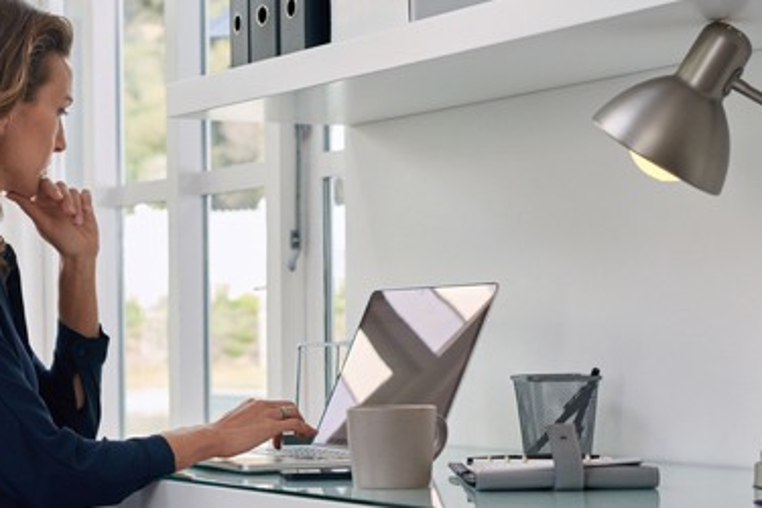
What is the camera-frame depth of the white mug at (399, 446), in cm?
185.3
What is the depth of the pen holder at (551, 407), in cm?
222.9
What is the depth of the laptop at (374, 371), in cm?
237.5
